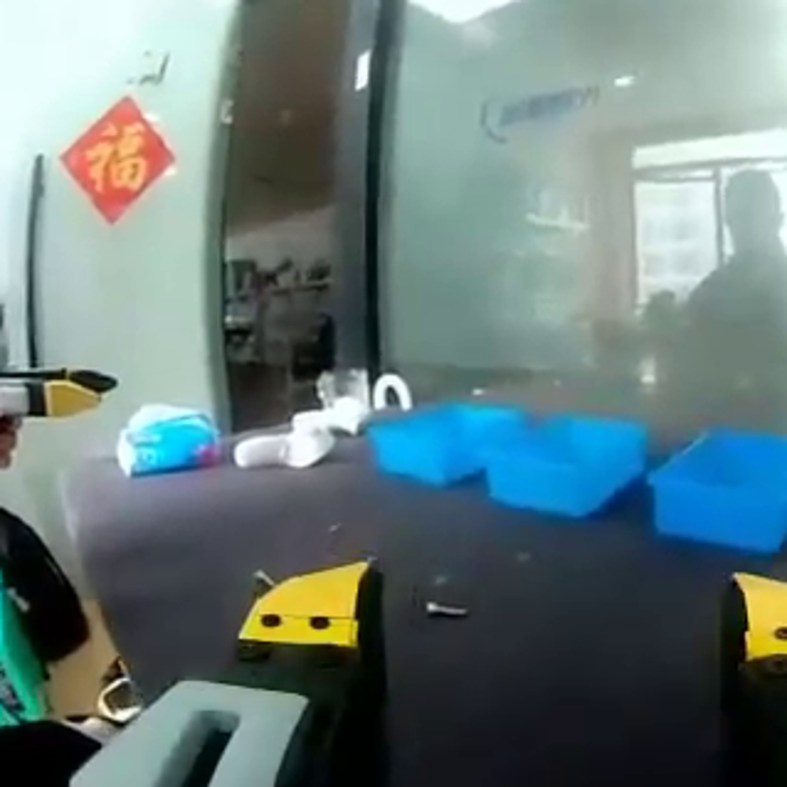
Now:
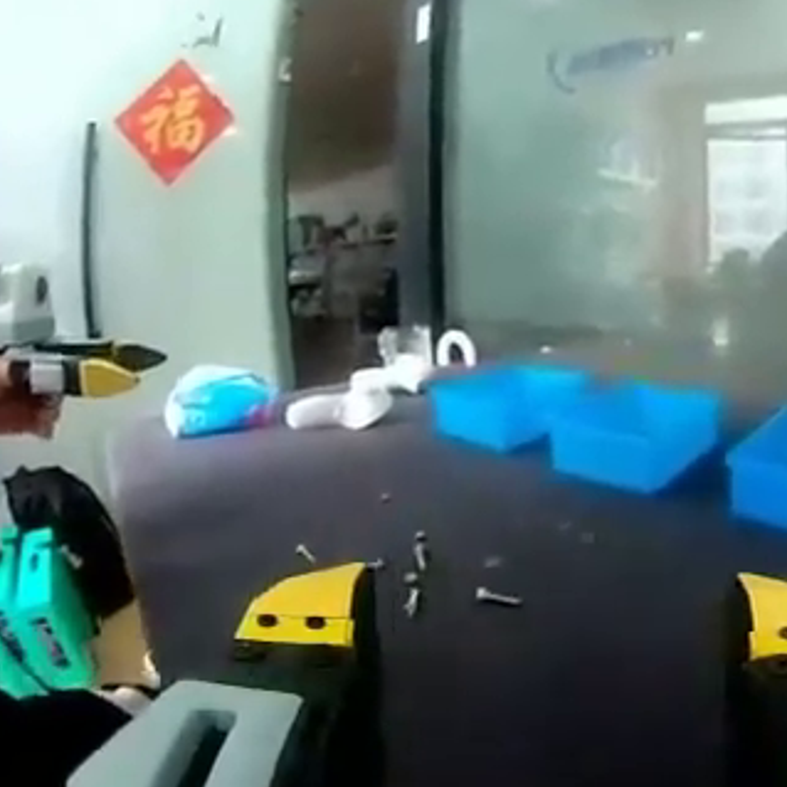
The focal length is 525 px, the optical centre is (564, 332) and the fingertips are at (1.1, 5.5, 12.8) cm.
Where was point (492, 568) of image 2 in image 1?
[440, 585]
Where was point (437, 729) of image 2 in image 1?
[430, 735]
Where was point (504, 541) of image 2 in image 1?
[450, 563]
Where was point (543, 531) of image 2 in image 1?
[486, 553]
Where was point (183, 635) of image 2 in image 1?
[153, 658]
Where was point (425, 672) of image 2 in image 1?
[412, 677]
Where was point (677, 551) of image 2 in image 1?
[610, 566]
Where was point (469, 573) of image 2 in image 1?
[421, 591]
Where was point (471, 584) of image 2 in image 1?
[422, 600]
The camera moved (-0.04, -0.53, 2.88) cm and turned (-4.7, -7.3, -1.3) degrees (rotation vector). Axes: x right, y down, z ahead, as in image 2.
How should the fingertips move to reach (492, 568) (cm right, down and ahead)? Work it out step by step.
In image 1: (440, 585)
Lens distortion: too large to triangulate
Estimated depth ~ 31.3 cm
Right of the camera ~ -4.7 cm
Down from the camera ~ 15.3 cm
Offset = (right, down, depth) - fingertips = (-4.7, 15.3, 31.3) - (1.1, 5.5, 12.8) = (-5.8, 9.8, 18.5) cm
Would closing now pinch that exact spot? no
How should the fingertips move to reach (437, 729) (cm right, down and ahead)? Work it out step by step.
In image 1: (430, 735)
Lens distortion: too large to triangulate
Estimated depth ~ 17.7 cm
Right of the camera ~ -5.6 cm
Down from the camera ~ 17.5 cm
Offset = (right, down, depth) - fingertips = (-5.6, 17.5, 17.7) - (1.1, 5.5, 12.8) = (-6.7, 12.0, 4.9) cm
Would closing now pinch that exact spot? no
